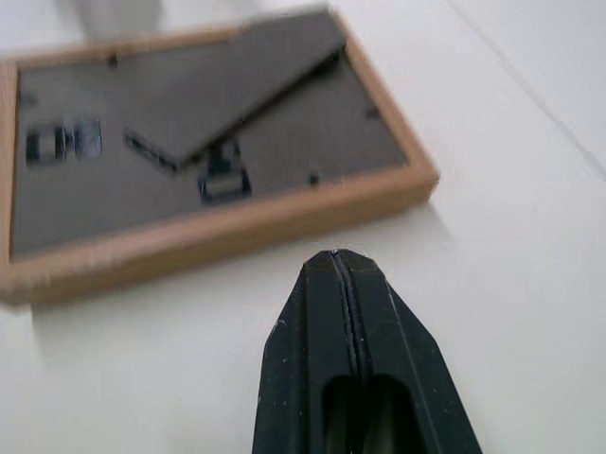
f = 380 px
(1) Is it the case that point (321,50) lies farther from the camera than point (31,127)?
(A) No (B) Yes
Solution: (B) Yes
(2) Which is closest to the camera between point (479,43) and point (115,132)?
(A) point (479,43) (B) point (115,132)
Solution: (B) point (115,132)
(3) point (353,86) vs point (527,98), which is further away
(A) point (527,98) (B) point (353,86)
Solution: (A) point (527,98)
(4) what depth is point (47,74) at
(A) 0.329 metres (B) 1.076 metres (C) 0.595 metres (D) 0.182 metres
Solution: (D) 0.182 metres
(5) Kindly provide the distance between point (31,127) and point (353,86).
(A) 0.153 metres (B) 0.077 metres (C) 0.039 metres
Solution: (A) 0.153 metres
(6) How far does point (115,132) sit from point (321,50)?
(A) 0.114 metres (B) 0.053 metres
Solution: (A) 0.114 metres
